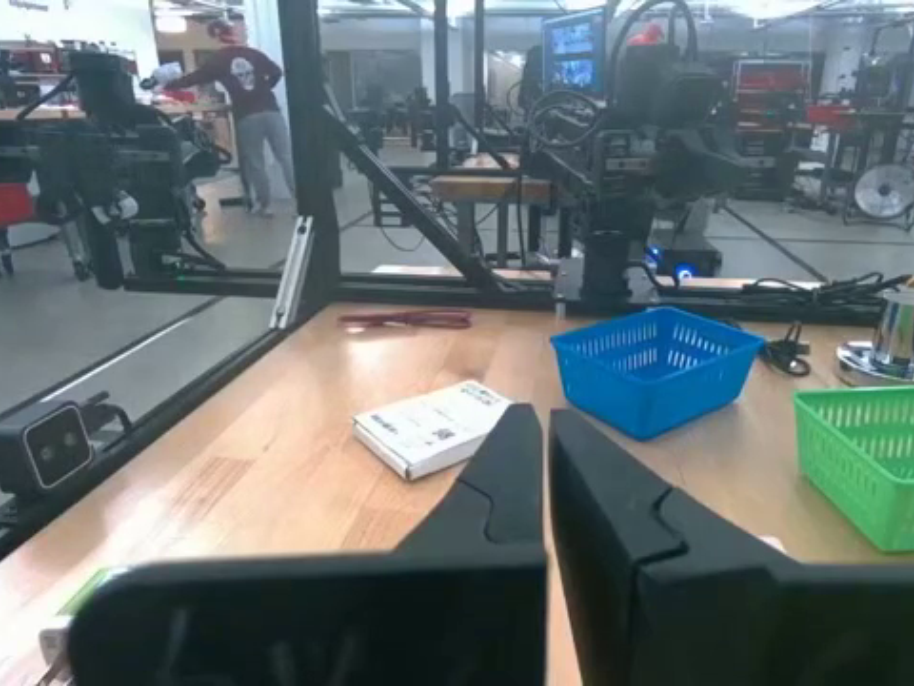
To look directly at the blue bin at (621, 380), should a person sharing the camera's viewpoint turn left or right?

right

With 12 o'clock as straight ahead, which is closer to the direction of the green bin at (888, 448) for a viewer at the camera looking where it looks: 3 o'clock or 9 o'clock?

3 o'clock

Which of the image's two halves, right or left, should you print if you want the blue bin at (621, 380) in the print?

right

